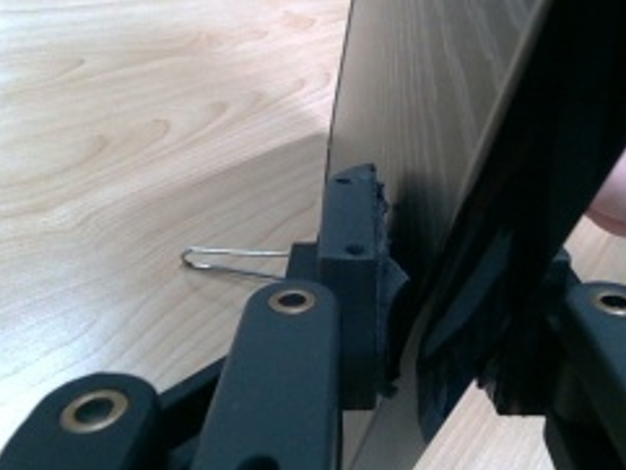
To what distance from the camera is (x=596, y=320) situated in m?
0.070

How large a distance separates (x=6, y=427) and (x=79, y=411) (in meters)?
0.194

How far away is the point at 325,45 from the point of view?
0.493m

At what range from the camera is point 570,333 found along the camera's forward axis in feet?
0.237

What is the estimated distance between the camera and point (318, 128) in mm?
418

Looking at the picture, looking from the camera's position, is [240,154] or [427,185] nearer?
[427,185]

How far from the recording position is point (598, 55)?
2.04 inches

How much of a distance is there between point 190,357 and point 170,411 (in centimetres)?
20.7

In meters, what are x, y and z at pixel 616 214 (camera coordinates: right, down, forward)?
(0.173, -0.012, 0.306)

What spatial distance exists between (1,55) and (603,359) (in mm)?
362

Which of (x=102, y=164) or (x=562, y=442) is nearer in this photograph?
(x=562, y=442)

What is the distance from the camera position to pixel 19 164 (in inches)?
11.64

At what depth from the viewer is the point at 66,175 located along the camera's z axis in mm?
304

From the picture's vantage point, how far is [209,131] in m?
0.367

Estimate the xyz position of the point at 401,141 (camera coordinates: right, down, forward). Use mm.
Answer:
(18, -19, 114)

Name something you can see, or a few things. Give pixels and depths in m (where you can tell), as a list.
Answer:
- thin wire clip (229, 260)
- thin board (435, 66): 0.087 m

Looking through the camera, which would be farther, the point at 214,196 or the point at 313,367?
the point at 214,196
